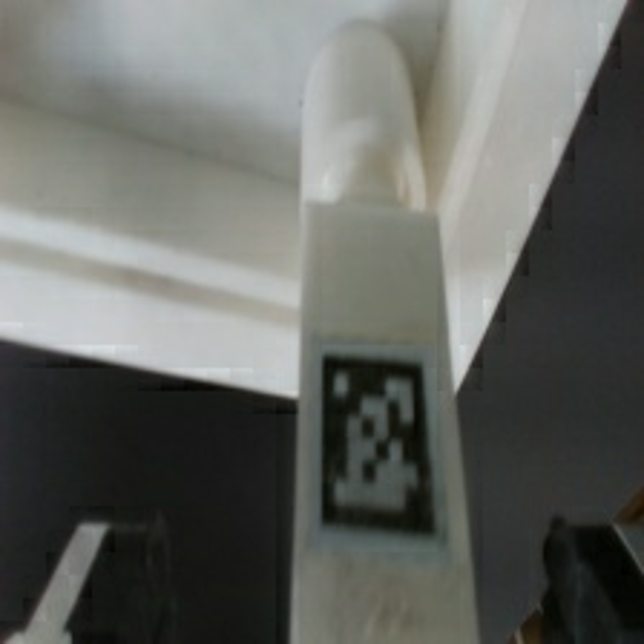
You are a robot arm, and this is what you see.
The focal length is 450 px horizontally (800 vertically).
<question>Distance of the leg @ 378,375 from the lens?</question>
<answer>Approx. 8.9 centimetres</answer>
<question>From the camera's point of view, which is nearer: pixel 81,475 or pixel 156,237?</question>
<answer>Pixel 156,237</answer>
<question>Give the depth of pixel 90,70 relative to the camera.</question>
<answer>Approx. 12.5 centimetres</answer>
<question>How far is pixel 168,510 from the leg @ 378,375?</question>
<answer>Approx. 18.0 centimetres</answer>
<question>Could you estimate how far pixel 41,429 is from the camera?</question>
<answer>Approx. 20.2 centimetres</answer>
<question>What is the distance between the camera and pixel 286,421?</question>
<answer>Approx. 20.4 centimetres</answer>
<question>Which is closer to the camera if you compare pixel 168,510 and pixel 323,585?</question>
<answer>Pixel 323,585</answer>
